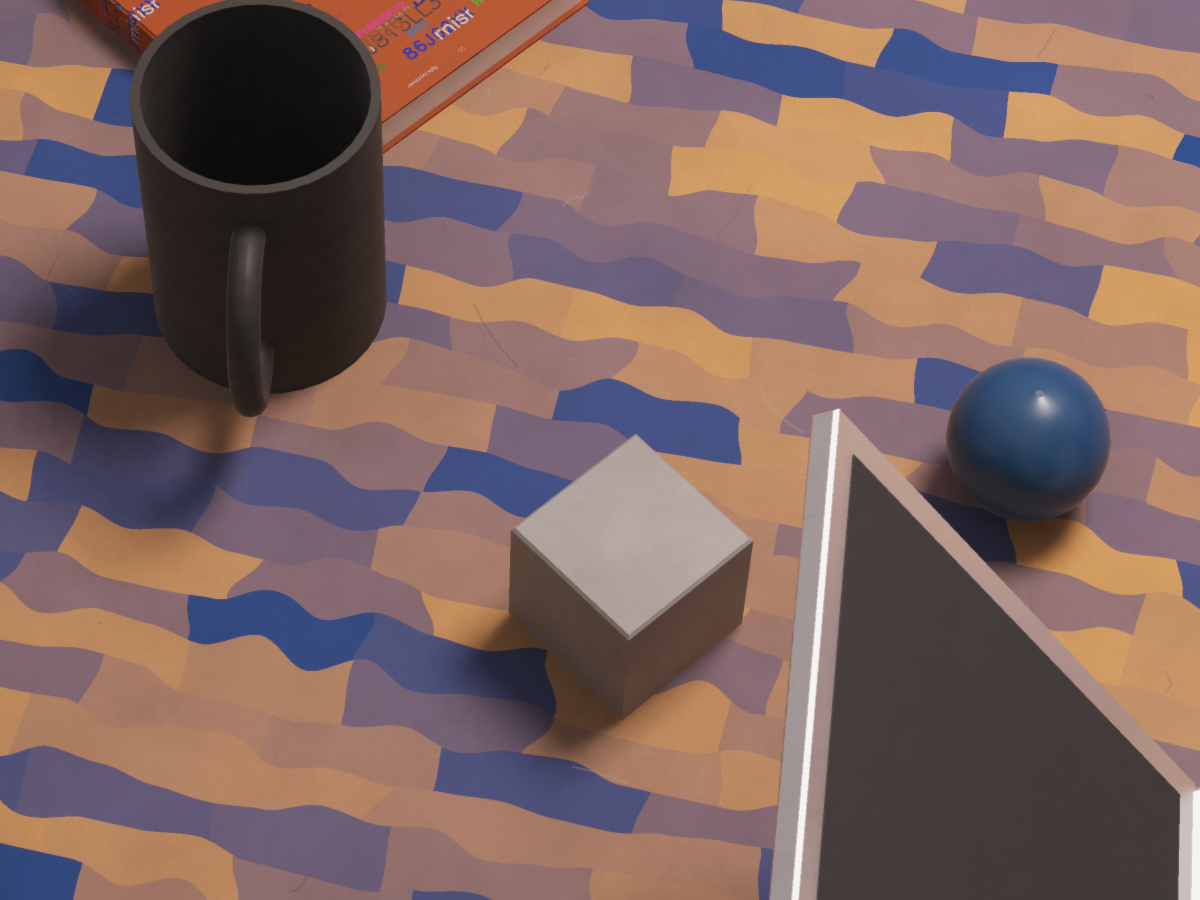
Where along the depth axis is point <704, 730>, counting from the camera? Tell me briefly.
Roughly 41.4 inches from the viewpoint.
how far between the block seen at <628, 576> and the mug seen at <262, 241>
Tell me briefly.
~5.7 inches
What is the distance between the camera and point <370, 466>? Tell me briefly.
43.3 inches.
